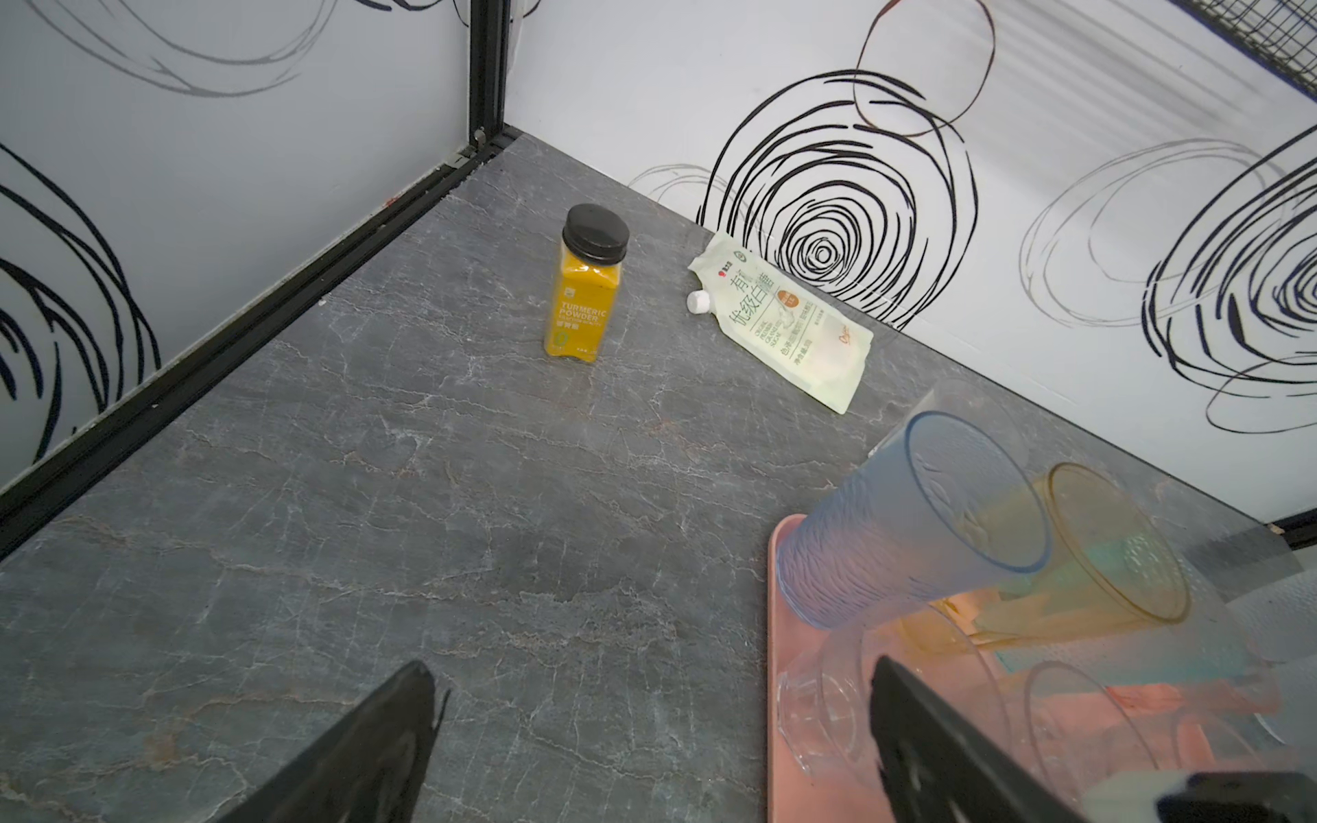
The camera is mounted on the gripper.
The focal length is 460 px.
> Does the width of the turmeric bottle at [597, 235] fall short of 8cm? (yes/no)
yes
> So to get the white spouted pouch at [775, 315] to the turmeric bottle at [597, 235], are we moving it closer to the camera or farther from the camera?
closer
